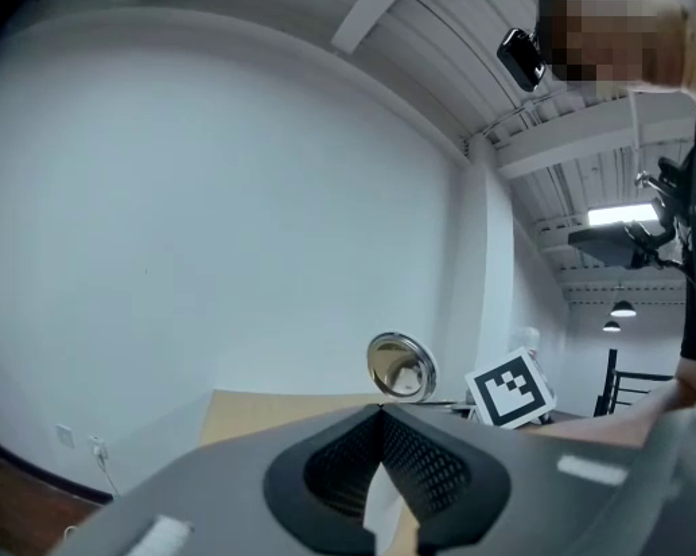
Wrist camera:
I need to know: is the spot at [279, 267] nearer the camera than the spot at [428, 338] is? (yes/no)

Yes

Would the spot at [485, 194] be farther from the viewpoint than the spot at [549, 244]? (yes/no)

No

Is the spot at [458, 286] further away from the camera than the spot at [533, 199]? (yes/no)

No

Tell me the distance between the spot at [458, 286] and the spot at [533, 199]. Round it. Answer in a sentence.

Going straight from the spot at [458, 286] to the spot at [533, 199] covers 1.74 m.

What's the z-distance of the spot at [435, 307] from the camera? Round it. Answer in a sentence.

By my estimate, the spot at [435, 307] is 1.12 m from the camera.

